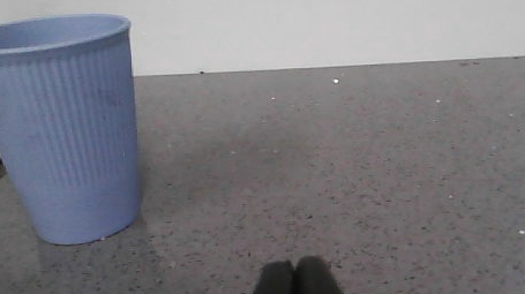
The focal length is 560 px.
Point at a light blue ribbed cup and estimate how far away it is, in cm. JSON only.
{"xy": [49, 80], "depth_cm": 25.1}
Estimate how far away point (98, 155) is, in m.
0.28
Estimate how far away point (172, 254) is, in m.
0.28
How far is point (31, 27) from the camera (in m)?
0.31
